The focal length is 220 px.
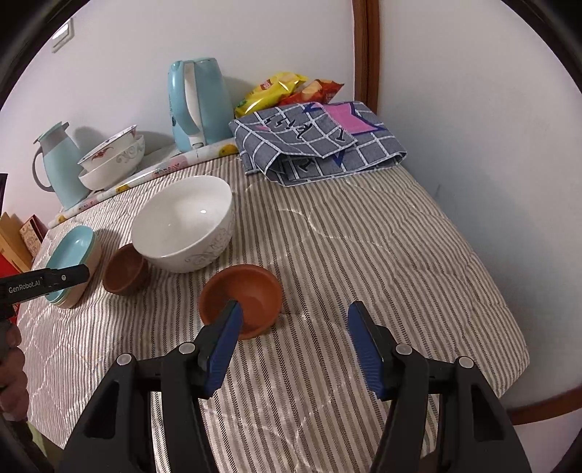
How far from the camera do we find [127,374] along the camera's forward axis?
0.173 ft

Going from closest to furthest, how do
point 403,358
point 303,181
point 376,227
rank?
point 403,358
point 376,227
point 303,181

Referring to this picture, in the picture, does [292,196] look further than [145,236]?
Yes

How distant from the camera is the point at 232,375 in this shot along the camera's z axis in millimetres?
164

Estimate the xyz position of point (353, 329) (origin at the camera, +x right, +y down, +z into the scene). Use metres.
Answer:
(0.029, 0.040, 0.103)

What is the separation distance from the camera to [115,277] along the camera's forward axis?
0.695ft

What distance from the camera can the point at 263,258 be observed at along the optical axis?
0.785 feet

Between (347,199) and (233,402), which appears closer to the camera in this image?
(233,402)

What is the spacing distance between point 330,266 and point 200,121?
0.361m

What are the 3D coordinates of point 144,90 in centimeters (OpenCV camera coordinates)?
(-38.3, -40.0, 36.5)

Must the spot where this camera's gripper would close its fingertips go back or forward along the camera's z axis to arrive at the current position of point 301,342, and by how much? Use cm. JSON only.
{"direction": "forward", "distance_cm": 5.2}

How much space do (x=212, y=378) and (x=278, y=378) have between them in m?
0.115

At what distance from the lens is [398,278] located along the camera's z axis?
0.704 feet

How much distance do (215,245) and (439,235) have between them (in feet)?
0.875

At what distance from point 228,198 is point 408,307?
211mm

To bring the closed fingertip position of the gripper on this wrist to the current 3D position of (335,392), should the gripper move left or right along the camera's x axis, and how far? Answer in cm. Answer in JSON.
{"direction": "right", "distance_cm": 3.1}

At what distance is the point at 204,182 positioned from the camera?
0.246 m

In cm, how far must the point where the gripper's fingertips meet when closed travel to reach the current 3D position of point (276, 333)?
7.3

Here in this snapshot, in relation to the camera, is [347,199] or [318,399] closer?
[318,399]

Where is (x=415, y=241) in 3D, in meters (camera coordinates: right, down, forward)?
(0.145, -0.008, 0.244)

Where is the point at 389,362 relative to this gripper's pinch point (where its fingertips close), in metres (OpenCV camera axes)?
(0.033, 0.005, -0.061)

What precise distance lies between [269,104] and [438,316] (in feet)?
1.585

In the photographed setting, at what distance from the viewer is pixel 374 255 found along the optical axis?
23.6 centimetres

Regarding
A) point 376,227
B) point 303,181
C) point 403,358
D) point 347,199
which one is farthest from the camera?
point 303,181

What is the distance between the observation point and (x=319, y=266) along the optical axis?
0.229 m

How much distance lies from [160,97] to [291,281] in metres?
0.567

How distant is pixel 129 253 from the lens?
226 mm
